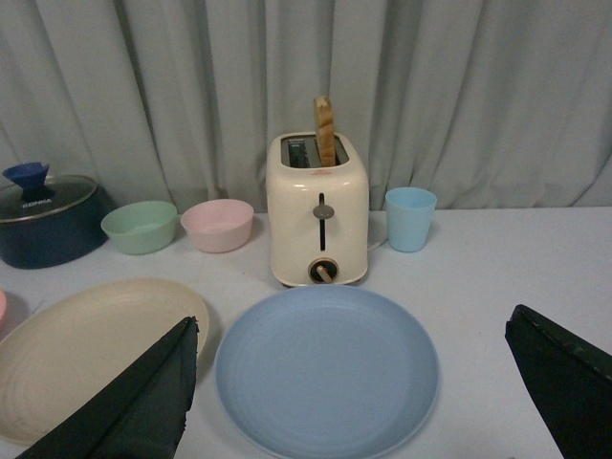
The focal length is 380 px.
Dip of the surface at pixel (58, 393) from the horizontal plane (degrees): 1
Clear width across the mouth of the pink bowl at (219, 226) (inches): 4.0
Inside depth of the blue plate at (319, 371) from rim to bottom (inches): 0.8
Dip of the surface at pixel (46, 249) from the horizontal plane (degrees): 85
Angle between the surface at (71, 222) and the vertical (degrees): 3
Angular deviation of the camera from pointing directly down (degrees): 60
